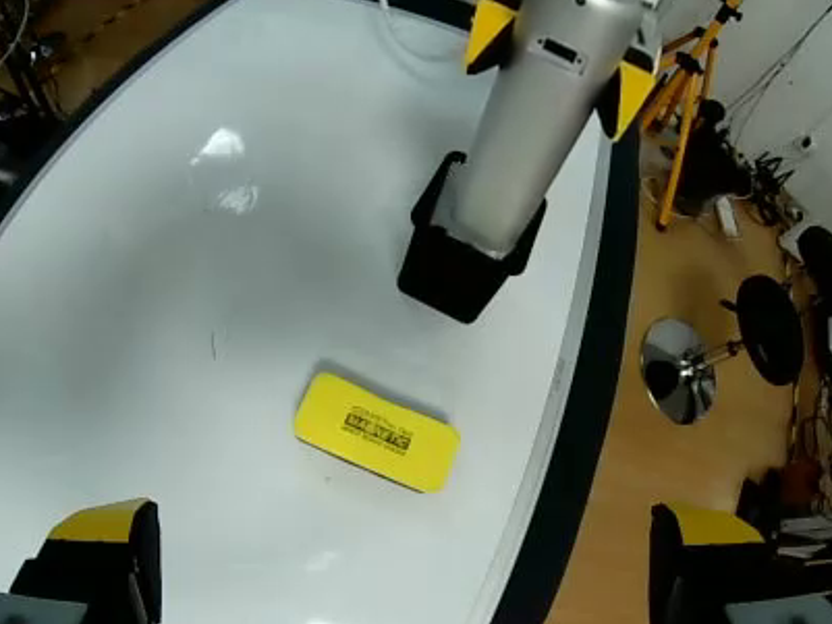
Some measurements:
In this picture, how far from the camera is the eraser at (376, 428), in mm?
285 millimeters
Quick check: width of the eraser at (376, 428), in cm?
5.0 centimeters
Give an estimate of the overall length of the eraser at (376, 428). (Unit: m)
0.110 meters
